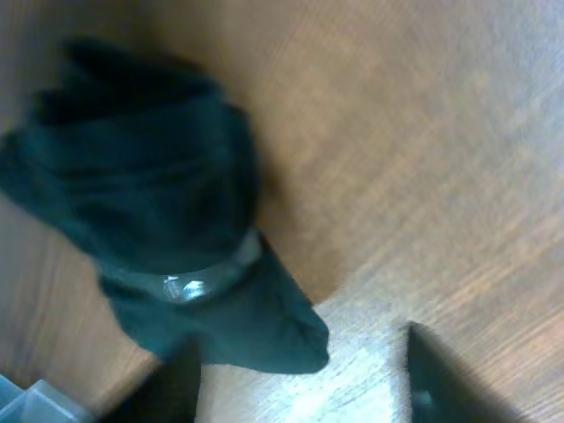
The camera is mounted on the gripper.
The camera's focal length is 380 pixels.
Q1. Fingertips to the black garment at pixel (123, 163), what's the distance?
A. 8 cm
B. 5 cm
A1. A

